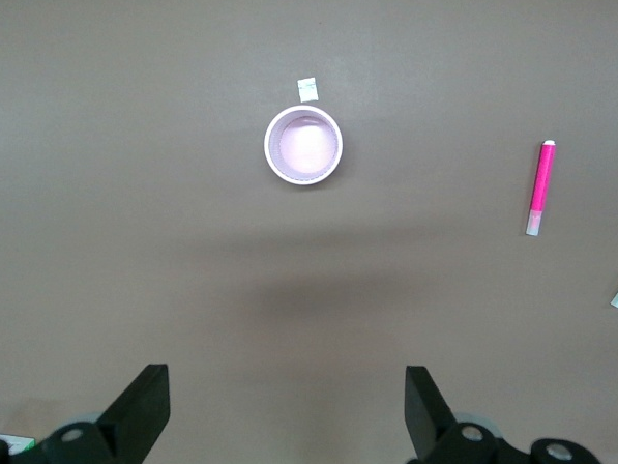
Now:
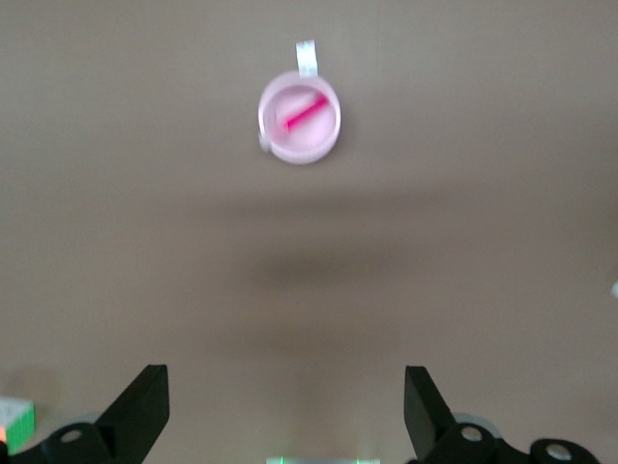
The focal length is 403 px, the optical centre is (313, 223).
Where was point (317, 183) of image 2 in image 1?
[320, 206]
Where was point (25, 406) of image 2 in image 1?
[26, 442]
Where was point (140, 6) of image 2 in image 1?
[150, 44]
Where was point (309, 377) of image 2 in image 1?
[316, 401]
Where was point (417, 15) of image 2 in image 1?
[410, 46]
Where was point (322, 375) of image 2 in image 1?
[330, 399]
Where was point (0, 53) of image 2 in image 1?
[17, 91]
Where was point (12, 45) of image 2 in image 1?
[29, 83]
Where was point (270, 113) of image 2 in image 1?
[275, 140]
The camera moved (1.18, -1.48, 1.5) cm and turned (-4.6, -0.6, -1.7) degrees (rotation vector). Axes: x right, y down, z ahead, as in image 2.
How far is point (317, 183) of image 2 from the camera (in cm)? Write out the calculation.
Match in image 1: (320, 206)
Lens distortion: small
Without the rotation = (320, 206) rotated by (4.6, 0.6, 1.7) degrees = (325, 174)
Parallax in y = 174 - 183 = -9 px, too small to triangulate
Estimated depth ≈ 54.9 cm
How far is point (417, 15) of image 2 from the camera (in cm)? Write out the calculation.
Match in image 1: (410, 46)
Lens distortion: small
Without the rotation = (410, 46) rotated by (4.6, 0.6, 1.7) degrees = (424, 9)
Parallax in x = 424 - 417 = 7 px, too small to triangulate
Estimated depth ≈ 48.2 cm
